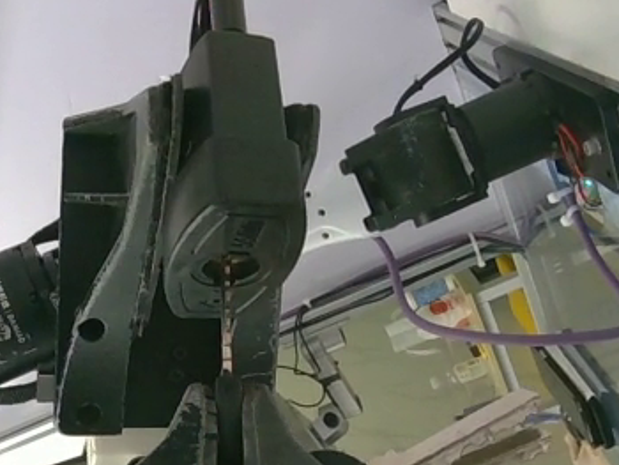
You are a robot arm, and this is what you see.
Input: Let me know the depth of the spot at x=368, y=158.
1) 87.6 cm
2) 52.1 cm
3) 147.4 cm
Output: 2) 52.1 cm
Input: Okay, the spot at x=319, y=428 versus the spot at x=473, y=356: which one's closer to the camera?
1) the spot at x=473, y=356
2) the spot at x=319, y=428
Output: 2) the spot at x=319, y=428
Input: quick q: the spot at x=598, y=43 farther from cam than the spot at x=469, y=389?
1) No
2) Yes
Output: 1) No
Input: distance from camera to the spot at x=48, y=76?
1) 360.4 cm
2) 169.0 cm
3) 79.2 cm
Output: 3) 79.2 cm
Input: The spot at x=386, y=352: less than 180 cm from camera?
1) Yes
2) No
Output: 2) No
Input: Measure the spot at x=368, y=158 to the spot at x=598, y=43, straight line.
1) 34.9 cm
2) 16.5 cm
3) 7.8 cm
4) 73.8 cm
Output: 2) 16.5 cm
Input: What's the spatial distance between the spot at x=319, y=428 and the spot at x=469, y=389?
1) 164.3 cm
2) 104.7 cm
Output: 1) 164.3 cm
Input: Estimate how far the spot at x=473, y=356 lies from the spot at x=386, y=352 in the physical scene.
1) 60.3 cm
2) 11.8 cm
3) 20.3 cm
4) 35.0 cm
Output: 4) 35.0 cm
